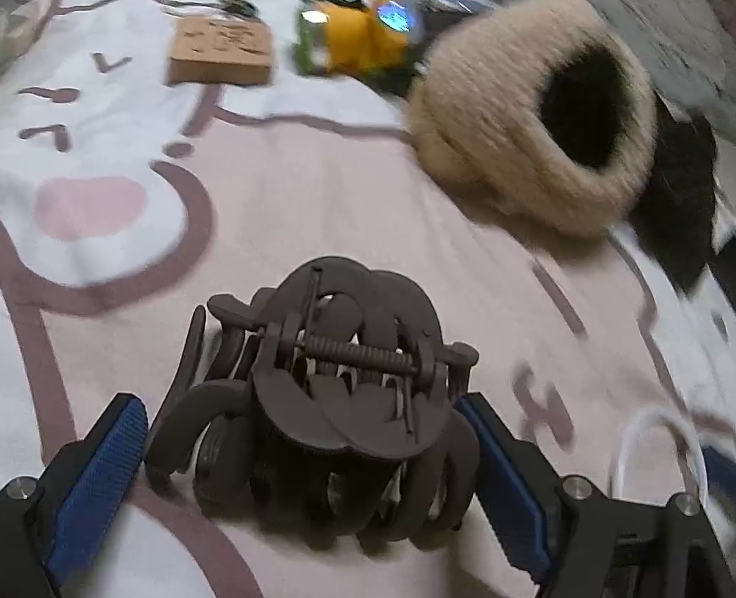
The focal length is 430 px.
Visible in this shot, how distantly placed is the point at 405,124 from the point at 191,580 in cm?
23.6

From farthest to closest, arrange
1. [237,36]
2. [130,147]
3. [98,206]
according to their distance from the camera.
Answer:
1. [237,36]
2. [130,147]
3. [98,206]

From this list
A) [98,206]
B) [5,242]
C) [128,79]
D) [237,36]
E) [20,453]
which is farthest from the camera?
[237,36]

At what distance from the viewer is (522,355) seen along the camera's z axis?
0.16 metres

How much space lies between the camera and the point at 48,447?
0.09 meters

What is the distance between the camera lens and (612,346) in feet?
0.61

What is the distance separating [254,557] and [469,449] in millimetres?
60

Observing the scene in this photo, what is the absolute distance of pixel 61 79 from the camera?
18.1cm

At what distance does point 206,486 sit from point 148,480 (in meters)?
0.02

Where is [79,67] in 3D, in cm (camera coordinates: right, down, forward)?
(-17.1, -14.4, 19.2)

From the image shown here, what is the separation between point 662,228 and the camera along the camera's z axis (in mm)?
237

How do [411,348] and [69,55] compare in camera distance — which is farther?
[69,55]

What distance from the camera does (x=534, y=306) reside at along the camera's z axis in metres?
0.18

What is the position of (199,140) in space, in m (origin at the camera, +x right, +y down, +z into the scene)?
(-0.075, -0.073, 0.177)

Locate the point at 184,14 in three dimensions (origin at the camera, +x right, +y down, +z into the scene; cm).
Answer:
(-12.7, -21.1, 24.7)

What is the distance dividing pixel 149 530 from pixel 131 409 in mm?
33

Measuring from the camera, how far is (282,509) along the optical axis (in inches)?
3.71

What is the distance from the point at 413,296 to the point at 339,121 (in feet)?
0.46

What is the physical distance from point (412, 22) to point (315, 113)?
88 millimetres

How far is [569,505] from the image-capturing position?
0.07 metres

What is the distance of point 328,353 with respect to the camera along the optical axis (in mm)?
93

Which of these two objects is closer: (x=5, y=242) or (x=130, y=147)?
(x=5, y=242)

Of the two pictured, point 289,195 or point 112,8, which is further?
point 112,8
